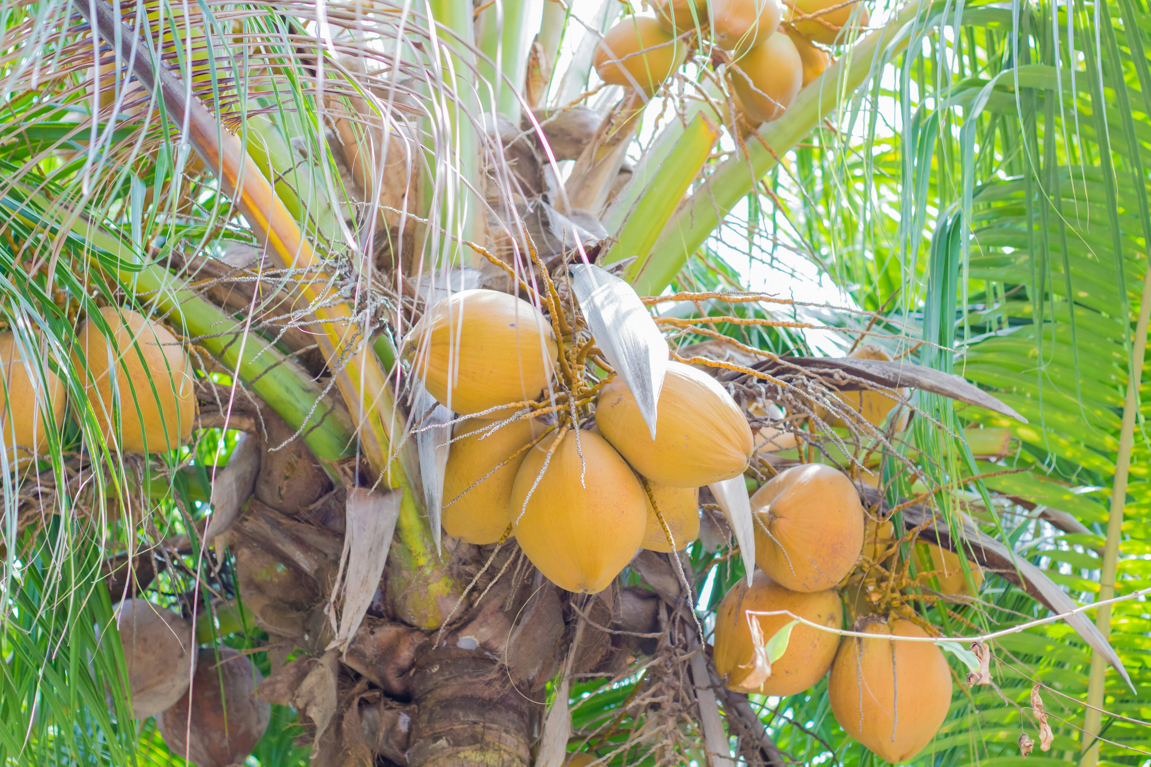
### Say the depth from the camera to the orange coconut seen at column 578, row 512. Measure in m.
Close to 1.84 m.

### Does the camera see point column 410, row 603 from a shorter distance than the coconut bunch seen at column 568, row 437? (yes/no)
no

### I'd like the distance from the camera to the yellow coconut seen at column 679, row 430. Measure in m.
Approximately 1.83 m.

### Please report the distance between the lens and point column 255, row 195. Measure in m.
Its depth is about 1.80 m.

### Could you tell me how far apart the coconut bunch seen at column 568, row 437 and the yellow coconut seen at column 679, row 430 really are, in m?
0.16 m or so.

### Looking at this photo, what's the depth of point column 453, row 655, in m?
That's 2.39 m.

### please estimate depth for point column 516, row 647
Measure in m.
Roughly 2.39 m.

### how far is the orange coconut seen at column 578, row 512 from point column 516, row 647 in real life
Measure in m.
Around 0.62 m, point to point.

